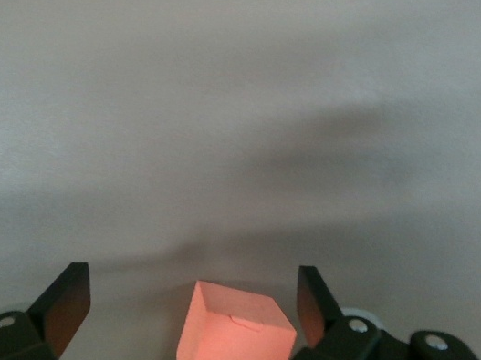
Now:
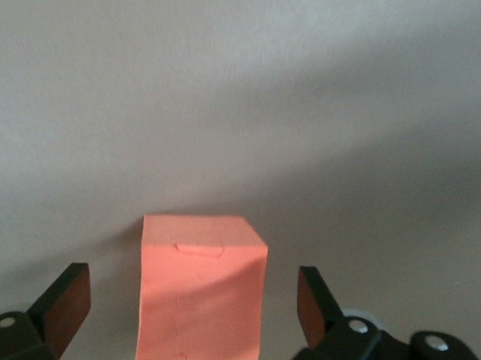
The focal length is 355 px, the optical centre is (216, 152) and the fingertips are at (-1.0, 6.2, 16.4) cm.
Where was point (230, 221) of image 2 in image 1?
[264, 301]
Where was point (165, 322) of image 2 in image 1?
out of view
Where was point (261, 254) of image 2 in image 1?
[291, 338]
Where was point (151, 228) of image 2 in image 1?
[203, 294]
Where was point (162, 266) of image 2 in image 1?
[215, 330]
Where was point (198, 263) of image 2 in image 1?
[244, 335]
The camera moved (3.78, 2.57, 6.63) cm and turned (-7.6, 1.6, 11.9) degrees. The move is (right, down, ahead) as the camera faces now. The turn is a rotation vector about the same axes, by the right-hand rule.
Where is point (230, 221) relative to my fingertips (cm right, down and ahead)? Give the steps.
Match in image 1: (264, 301)
Lens distortion: small
With the camera's turn undone = (264, 301) rotated by (7.6, -1.6, -11.9) degrees = (276, 237)
Disparity in x = 276 - 230 = 46 px
Pixels from centre = 276 - 216 = 60 px
Depth = (focal length * move right - pixels from centre * move ahead) / disparity = (355 * 3.78 - 60 * 6.63) / 46 = (1341.9 - 397.8) / 46 = 944.1 / 46 = 20.5 cm
Right of the camera = (x - centre x) * depth / focal length = (230 - 216) * 20.5 / 355 = 0.8 cm
Down from the camera = (y - centre y) * depth / focal length = (221 - 152) * 20.5 / 355 = 4.0 cm
Offset = (right, down, depth) - fingertips = (0.8, 4.0, 20.5) - (-1.0, 6.2, 16.4) = (1.8, -2.2, 4.1) cm
Between the fingers? no
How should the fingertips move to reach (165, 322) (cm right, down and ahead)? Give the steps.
Match in image 1: out of view, so can't triangulate
Estimated depth ~ 16.1 cm
Right of the camera = (x - centre x) * depth / focal length = (165 - 216) * 16.1 / 355 = -2.3 cm
Down from the camera = (y - centre y) * depth / focal length = (322 - 152) * 16.1 / 355 = 7.7 cm
Offset = (right, down, depth) - fingertips = (-2.3, 7.7, 16.1) - (-1.0, 6.2, 16.4) = (-1.3, 1.5, -0.3) cm
Between the fingers? maybe
